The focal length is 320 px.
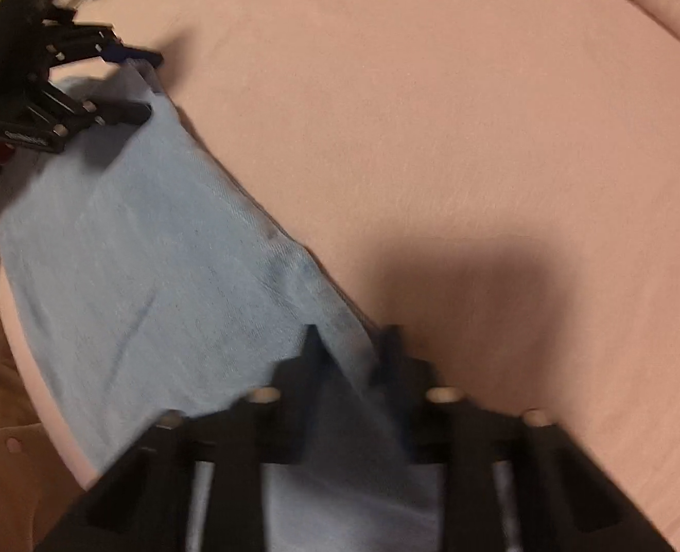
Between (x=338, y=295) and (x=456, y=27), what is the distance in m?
0.166

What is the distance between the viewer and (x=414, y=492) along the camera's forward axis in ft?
0.346

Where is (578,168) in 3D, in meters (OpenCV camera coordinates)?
(0.114, -0.049, 0.115)

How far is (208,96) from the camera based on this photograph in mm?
158

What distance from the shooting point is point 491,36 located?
13.0cm

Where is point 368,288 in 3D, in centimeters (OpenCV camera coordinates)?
(1.2, 0.5, 13.2)

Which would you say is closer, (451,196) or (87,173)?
(451,196)

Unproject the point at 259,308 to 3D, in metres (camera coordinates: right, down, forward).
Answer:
(-0.033, 0.013, 0.126)

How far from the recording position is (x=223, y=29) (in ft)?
0.550

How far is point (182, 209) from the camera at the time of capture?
0.137 metres

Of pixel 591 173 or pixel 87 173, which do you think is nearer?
pixel 591 173

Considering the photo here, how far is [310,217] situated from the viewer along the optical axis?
0.139 meters

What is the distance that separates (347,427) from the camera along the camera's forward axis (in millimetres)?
117

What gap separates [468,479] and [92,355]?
0.637 feet

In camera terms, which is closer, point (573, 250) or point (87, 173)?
point (573, 250)

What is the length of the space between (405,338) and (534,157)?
10.1 cm

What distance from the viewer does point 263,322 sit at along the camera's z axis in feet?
0.410

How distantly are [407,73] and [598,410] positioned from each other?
0.633ft

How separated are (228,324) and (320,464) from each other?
70 mm

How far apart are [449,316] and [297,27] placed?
0.189 m

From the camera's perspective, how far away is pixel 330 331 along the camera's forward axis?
0.117m
